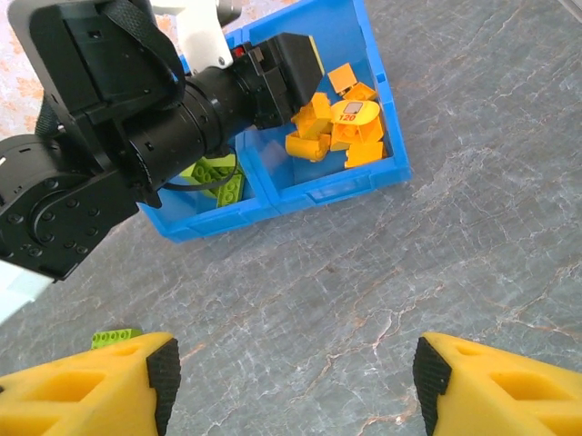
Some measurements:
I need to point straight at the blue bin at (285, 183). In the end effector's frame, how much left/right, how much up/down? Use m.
left: 0.011 m, down: 0.078 m

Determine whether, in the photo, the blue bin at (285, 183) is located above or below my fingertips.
above

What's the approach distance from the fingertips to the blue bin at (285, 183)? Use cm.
around 32.5 cm

